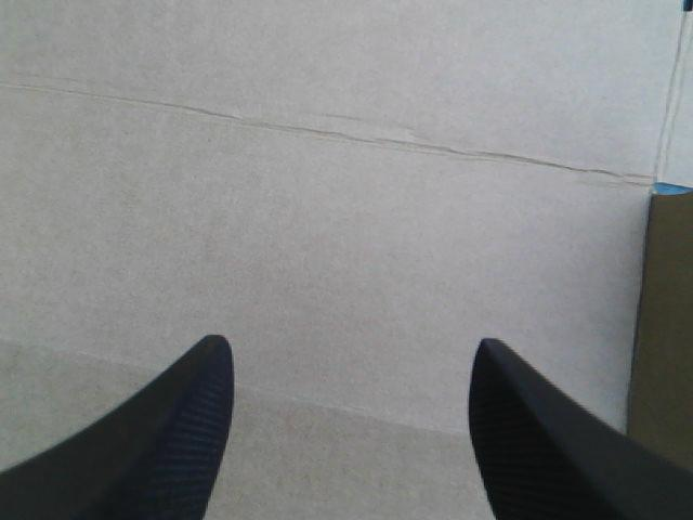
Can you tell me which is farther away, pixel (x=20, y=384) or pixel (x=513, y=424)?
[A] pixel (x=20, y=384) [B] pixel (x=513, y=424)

[A]

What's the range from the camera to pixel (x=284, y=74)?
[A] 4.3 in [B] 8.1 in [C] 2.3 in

[B]

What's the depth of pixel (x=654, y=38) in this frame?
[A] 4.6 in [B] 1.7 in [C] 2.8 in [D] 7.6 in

[D]

